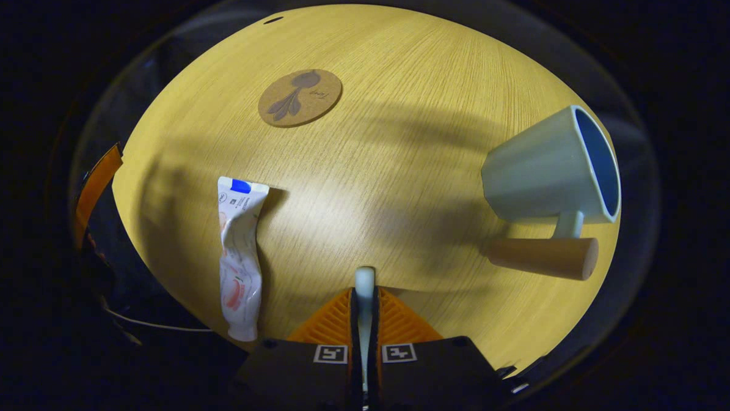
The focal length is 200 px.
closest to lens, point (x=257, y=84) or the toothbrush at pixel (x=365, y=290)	The toothbrush at pixel (x=365, y=290).
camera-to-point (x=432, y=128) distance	6 inches.
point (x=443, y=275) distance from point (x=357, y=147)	5 inches.
